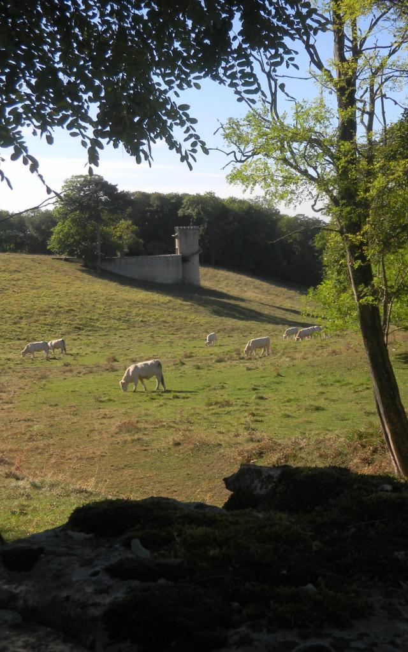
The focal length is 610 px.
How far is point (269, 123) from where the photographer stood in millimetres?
13070

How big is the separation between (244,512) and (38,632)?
6.89 ft

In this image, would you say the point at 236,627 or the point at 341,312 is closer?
the point at 236,627

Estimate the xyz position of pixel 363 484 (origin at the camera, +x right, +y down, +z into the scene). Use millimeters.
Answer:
(1381, 1375, 5270)

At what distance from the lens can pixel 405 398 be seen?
21500 millimetres

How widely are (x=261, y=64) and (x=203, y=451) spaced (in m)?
11.2

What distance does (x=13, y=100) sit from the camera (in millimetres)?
6879

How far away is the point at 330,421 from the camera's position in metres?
20.0

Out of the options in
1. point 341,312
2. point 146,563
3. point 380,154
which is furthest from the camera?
point 341,312

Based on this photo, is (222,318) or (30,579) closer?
(30,579)

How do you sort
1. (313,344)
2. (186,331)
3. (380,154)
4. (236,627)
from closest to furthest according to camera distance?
(236,627) < (380,154) < (313,344) < (186,331)

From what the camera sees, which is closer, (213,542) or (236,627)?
(236,627)

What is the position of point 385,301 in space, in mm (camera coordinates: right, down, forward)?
(4052, -548, 13617)

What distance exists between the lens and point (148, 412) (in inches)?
931

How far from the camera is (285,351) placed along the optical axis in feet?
126

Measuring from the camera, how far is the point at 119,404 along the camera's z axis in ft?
83.7

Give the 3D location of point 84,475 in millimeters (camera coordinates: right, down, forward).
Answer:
(-2949, 3704, 15039)

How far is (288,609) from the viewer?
3236 mm

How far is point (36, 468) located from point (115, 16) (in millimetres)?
11488

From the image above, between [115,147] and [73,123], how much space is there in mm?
682

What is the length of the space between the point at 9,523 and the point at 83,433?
457 inches

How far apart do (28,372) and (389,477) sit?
102 feet

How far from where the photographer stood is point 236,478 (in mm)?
6105
